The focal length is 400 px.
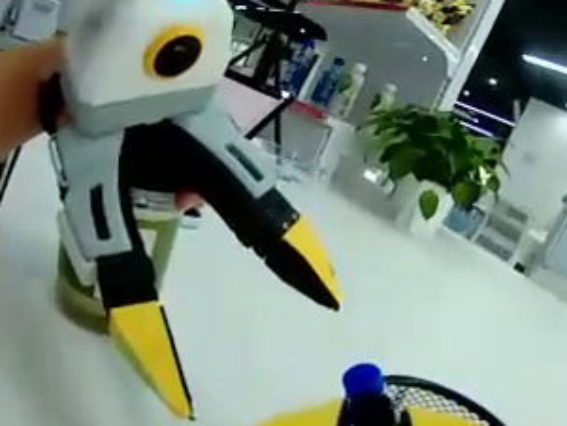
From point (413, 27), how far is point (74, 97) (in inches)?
42.52

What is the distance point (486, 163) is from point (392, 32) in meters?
0.546

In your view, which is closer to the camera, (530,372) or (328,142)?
(530,372)

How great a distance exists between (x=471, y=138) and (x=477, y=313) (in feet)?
1.514

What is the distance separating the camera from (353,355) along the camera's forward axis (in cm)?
34.1

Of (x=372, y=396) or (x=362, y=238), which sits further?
(x=362, y=238)

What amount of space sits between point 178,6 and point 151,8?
0.036ft

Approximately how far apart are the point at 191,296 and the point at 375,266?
13.64 inches

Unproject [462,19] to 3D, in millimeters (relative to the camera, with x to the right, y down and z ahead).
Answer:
(563, -658, 1118)

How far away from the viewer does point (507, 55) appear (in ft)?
13.786

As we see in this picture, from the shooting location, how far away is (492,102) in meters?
5.079

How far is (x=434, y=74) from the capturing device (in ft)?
3.832

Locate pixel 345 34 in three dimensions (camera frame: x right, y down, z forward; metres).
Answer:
(0.210, -0.682, 1.403)

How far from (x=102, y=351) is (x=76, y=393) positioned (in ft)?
0.139

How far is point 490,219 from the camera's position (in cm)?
342.6

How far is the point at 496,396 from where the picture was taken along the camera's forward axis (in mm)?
338

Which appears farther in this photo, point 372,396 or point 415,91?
point 415,91

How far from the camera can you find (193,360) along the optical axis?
260 mm

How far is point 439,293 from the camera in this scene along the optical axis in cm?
59.8

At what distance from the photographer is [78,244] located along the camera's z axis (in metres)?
0.149

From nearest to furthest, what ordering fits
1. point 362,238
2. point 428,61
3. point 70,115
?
point 70,115, point 362,238, point 428,61

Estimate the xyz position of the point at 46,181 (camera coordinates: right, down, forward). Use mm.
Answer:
(-280, -35, 401)

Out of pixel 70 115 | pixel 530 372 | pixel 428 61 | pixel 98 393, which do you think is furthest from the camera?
pixel 428 61
